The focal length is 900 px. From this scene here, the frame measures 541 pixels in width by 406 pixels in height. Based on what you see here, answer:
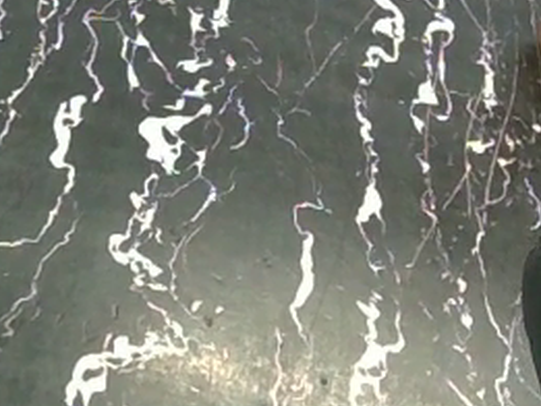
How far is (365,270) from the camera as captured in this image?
0.492 m

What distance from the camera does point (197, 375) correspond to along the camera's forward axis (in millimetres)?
430

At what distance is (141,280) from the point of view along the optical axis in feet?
1.473

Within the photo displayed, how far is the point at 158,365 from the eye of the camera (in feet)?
1.400

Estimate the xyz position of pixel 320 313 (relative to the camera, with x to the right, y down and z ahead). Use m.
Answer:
(0.026, 0.056, 0.468)

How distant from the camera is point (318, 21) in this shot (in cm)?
59.8

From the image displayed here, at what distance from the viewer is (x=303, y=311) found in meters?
0.466

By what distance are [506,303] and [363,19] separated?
8.73 inches

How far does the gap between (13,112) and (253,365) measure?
18.8 centimetres

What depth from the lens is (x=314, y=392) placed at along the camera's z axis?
0.443 m

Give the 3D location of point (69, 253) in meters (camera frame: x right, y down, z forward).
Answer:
(-0.099, 0.024, 0.445)

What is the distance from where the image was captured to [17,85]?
49.4cm

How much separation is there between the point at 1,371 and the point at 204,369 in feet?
0.305

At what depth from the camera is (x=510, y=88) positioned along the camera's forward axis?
0.616m

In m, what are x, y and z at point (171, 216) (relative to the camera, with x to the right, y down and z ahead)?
(-0.052, 0.006, 0.476)
